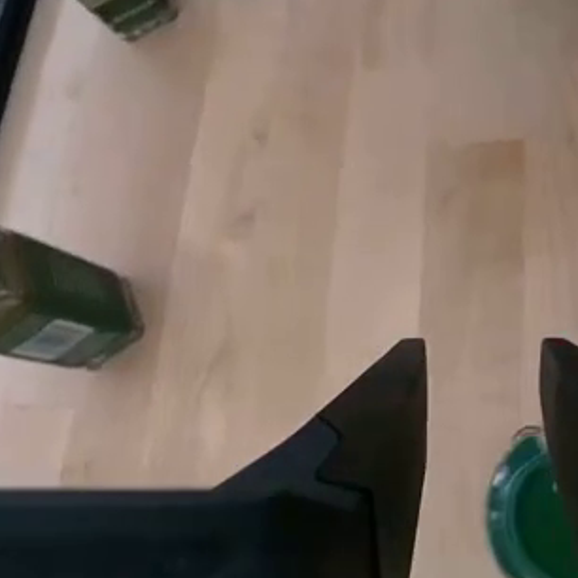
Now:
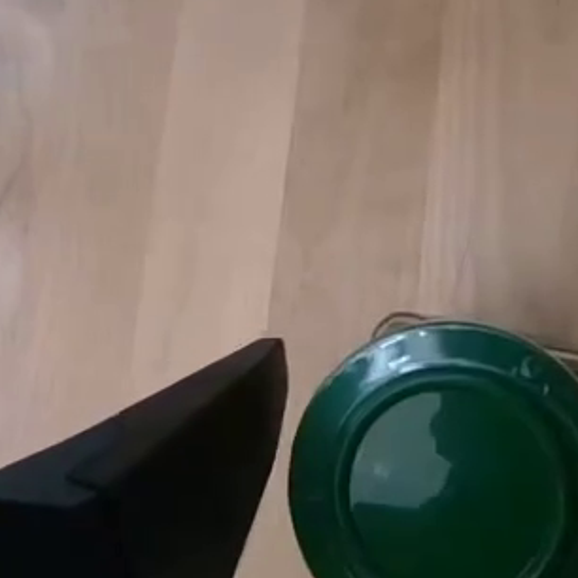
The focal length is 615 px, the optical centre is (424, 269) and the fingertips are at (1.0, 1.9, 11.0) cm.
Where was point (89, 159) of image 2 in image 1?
[274, 337]
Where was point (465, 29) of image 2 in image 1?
[538, 228]
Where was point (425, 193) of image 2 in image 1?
[522, 345]
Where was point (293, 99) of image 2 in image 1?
[419, 285]
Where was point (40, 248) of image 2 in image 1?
[240, 402]
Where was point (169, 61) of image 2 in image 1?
[328, 264]
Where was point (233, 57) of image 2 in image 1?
[374, 259]
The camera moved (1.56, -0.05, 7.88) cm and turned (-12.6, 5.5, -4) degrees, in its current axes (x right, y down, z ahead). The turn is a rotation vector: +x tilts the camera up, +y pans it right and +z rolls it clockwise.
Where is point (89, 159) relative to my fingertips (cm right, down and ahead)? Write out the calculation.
In image 1: (274, 337)
Lens distortion: small
Corrected for the turn = (274, 337) rotated by (12.6, -5.5, 4) degrees = (209, 188)
Parallax in x = 209 - 89 = 120 px
Pixels from centre = 209 - 424 = -215 px
Depth = (focal length × move right - pixels from centre × move ahead) / parallax = (615 × 1.56 - (-215) × 7.88) / 120 = (959.4 - (-1694.2)) / 120 = 2653.6 / 120 = 22.1 cm
Right of the camera = (x - centre x) × depth / focal length = (89 - 424) × 22.1 / 615 = -12.0 cm
Down from the camera = (y - centre y) × depth / focal length = (159 - 269) × 22.1 / 615 = -4.0 cm
From the fingertips = (right, down, depth) - fingertips = (-12.0, -4.0, 22.1) - (1.0, 1.9, 11.0) = (-13.0, -5.9, 11.1) cm
Between the fingers? no
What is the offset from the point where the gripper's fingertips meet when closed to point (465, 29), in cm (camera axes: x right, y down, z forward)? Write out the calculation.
In image 1: (538, 228)
Lens distortion: small
Corrected for the turn = (538, 228) rotated by (12.6, -5.5, 4) degrees = (488, 96)
Parallax in y = 96 - 29 = 67 px
Pixels from centre = 96 - 269 = -173 px
Depth = (focal length × move down - pixels from centre × move ahead) / parallax = (615 × (-0.05) - (-173) × 7.88) / 67 = (-30.75 - (-1363.24)) / 67 = 1332.49 / 67 = 19.9 cm
Right of the camera = (x - centre x) × depth / focal length = (465 - 424) × 19.9 / 615 = 1.3 cm
Down from the camera = (y - centre y) × depth / focal length = (29 - 269) × 19.9 / 615 = -7.8 cm
From the fingertips = (right, down, depth) - fingertips = (1.3, -7.8, 19.9) - (1.0, 1.9, 11.0) = (0.3, -9.7, 8.9) cm
Between the fingers? no
